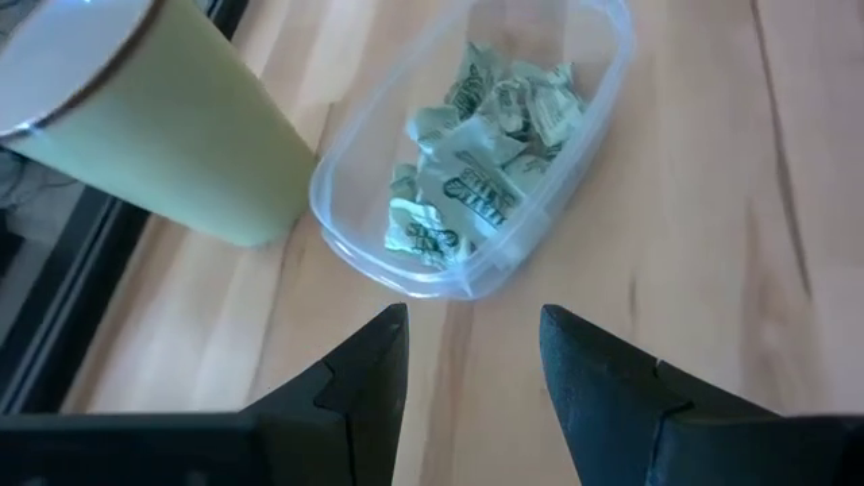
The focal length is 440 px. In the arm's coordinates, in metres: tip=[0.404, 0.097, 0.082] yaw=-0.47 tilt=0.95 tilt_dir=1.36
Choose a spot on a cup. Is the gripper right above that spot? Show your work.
Cup: at (139, 108)
Spot straight below the gripper: (527, 390)
Offset right in the image: about -0.112 m
Offset up in the image: about 0.084 m
Image right, in the arm's axes = (cos(yaw), sin(yaw)) = (cos(-0.47), sin(-0.47)) = (0.892, -0.453)
Image up, in the arm's axes = (-sin(yaw), cos(yaw)) = (0.453, 0.892)
Move = offset right * image right + offset up * image up = -0.112 * (0.892, -0.453) + 0.084 * (0.453, 0.892) = (-0.062, 0.126) m
Target = tip + move = (0.404, 0.097) + (-0.062, 0.126) = (0.342, 0.223) m
Length of the move = sqrt((-0.062)^2 + 0.126^2) = 0.140 m
Lined up (within 0.02 m)? 0.140 >= 0.02, so no
